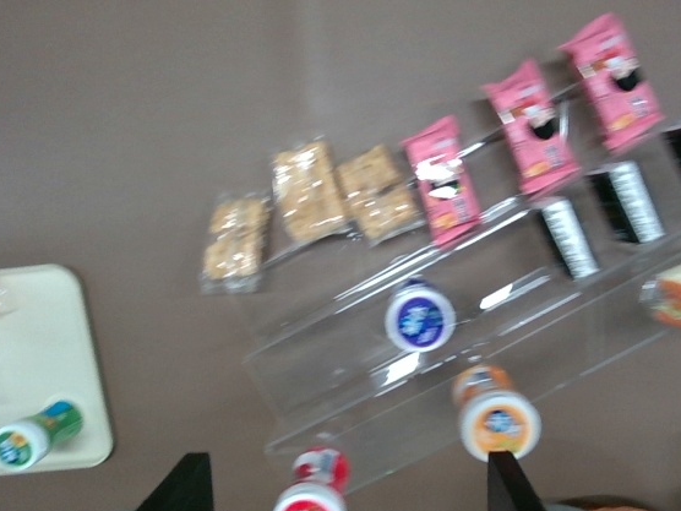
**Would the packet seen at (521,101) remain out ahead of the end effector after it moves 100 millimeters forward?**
yes

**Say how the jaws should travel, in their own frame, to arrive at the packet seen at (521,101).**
right 14.8 centimeters, then up 20.7 centimeters, then forward 35.4 centimeters

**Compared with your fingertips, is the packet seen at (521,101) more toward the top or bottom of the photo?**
top

